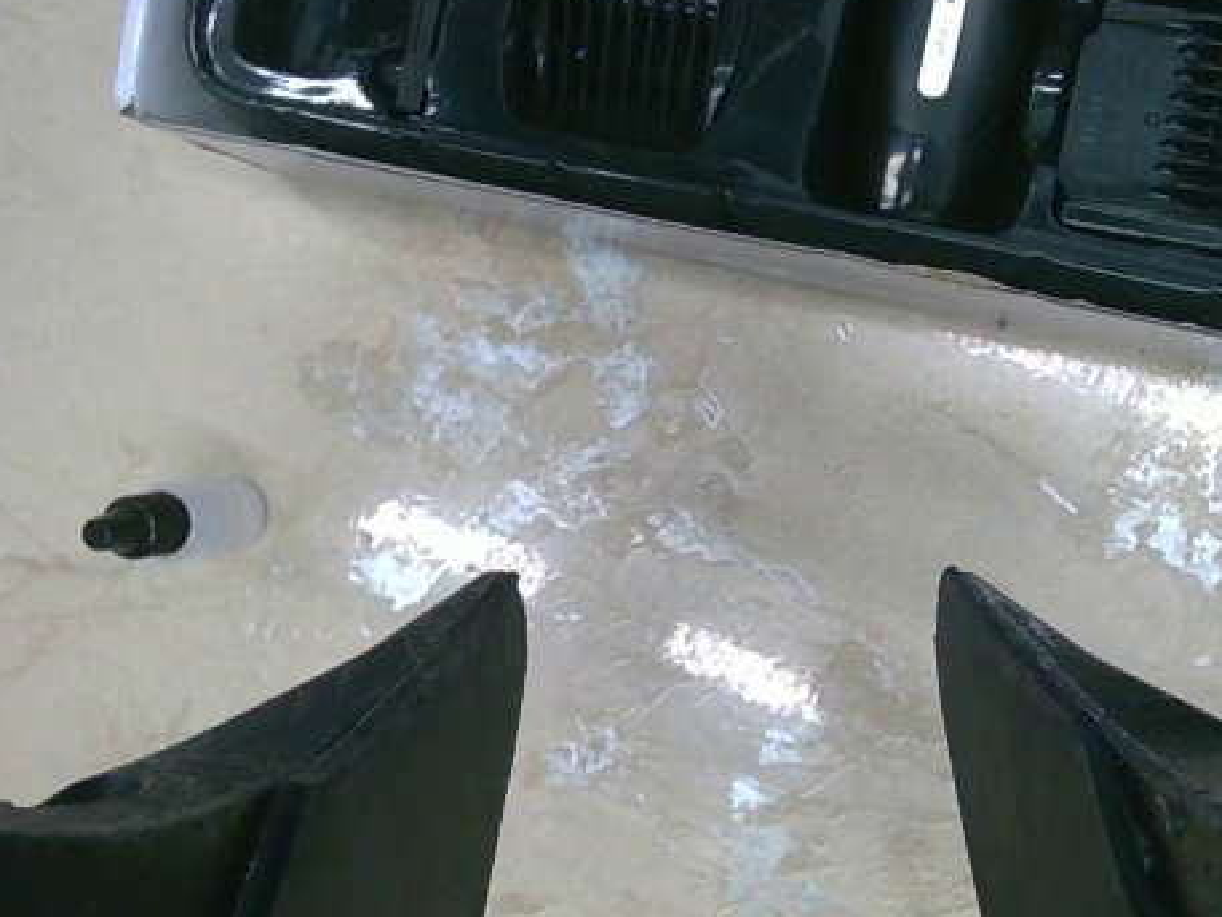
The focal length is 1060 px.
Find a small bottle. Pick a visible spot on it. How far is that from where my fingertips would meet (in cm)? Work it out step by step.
Where the fingertips would meet: pixel (728, 595), depth ≈ 14.9 cm
Small bottle: pixel (201, 517), depth ≈ 26.7 cm
Ahead = object depth - fingertip depth = 26.7 - 14.9 = 11.8 cm
Right of the fingertips ≈ -13.5 cm
Down from the fingertips ≈ -0.5 cm
Total distance = √(ahead² + right² + down²) = √(11.8² + (-13.5)² + (-0.5)²) = 17.9 cm
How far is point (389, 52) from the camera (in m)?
0.23
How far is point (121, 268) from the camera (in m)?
0.29
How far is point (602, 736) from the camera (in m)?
0.28
